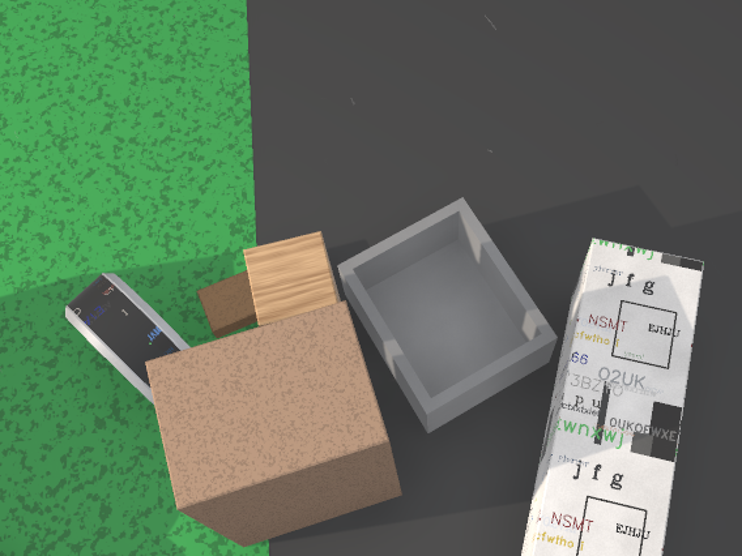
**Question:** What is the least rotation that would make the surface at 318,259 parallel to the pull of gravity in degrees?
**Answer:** 89

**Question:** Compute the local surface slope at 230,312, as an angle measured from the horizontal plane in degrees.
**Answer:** 0

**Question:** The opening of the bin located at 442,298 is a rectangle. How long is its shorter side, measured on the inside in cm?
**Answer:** 7.2

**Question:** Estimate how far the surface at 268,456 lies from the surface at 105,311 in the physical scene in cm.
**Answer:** 15.4

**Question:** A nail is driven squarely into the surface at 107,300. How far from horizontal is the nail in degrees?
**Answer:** 73

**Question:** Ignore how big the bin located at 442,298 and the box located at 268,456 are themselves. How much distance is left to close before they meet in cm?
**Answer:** 1.6

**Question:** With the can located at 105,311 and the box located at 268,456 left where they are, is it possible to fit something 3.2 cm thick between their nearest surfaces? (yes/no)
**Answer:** No.

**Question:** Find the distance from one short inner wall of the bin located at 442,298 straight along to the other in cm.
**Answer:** 8.9

